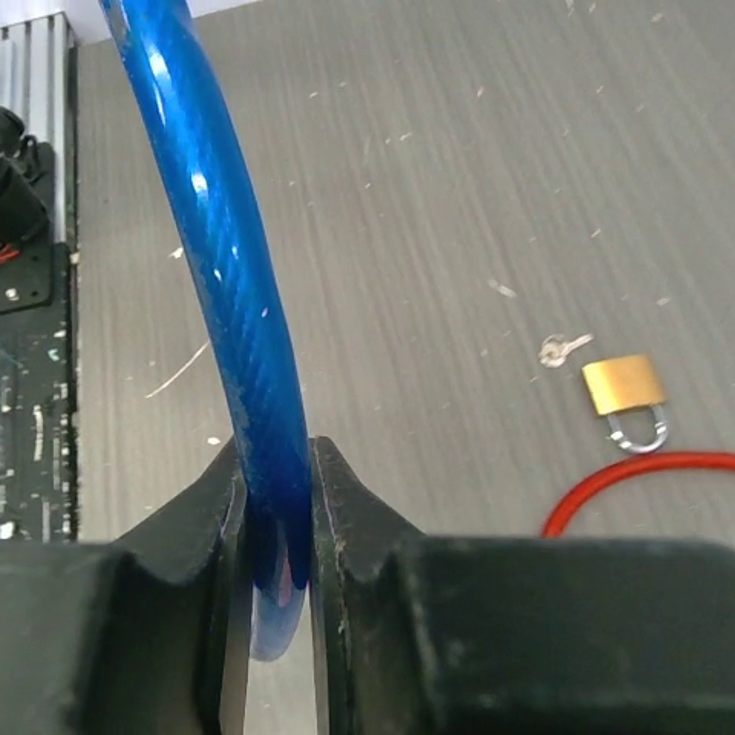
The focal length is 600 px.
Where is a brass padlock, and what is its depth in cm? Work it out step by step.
Position in the image: (625, 383)
Opposite edges: (615, 359), (648, 451)
Span in the image = sqrt((648 - 615)^2 + (451 - 359)^2) = 98 px
Physical span: about 7.0 cm
Distance = focal length * physical span / span in the image = 600 * 7.0 / 98 = 42.9 cm
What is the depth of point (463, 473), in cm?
45.0
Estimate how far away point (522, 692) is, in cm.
2.9
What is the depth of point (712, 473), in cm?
42.2
